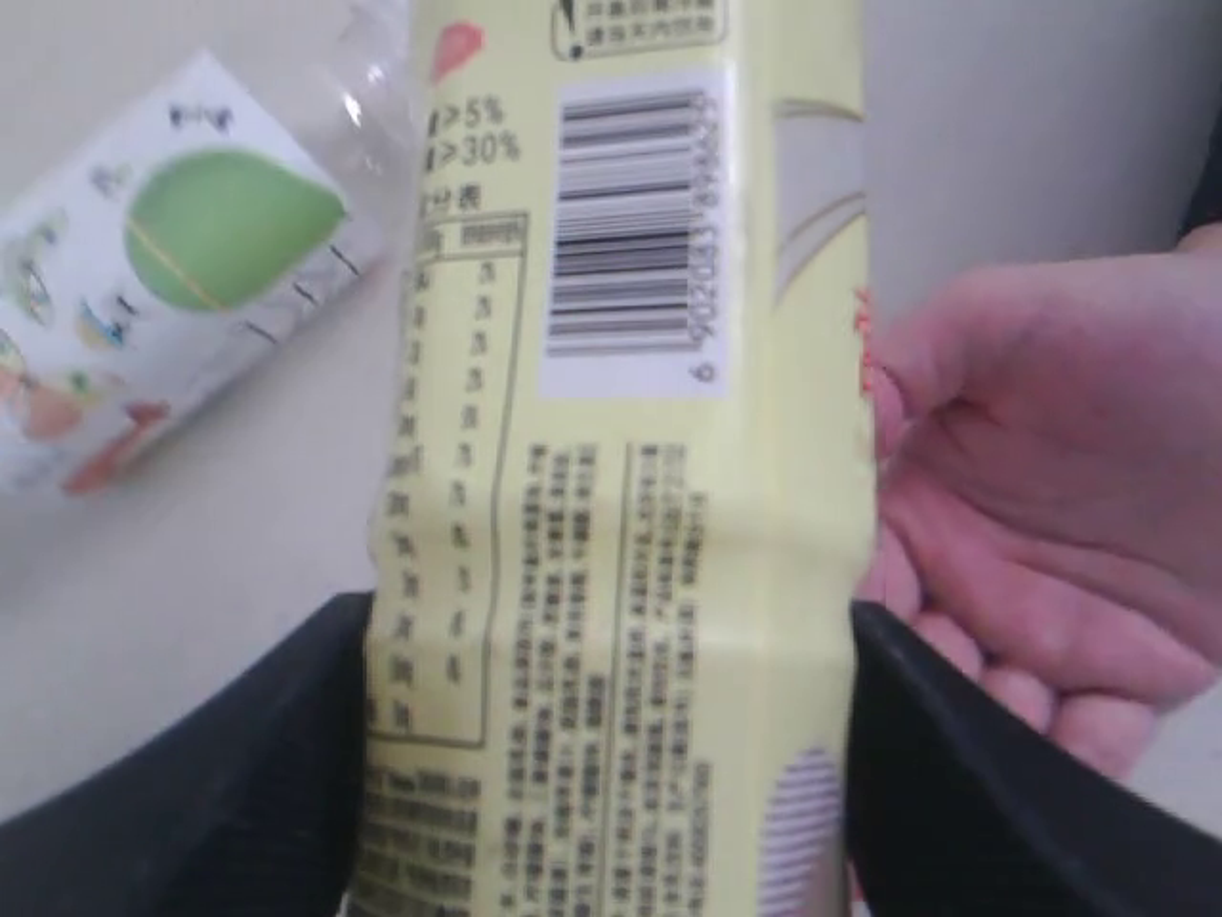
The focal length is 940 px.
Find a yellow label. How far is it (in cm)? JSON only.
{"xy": [611, 480], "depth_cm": 8.7}
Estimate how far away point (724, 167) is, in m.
0.092
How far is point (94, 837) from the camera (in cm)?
6.6
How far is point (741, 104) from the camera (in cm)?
9.3
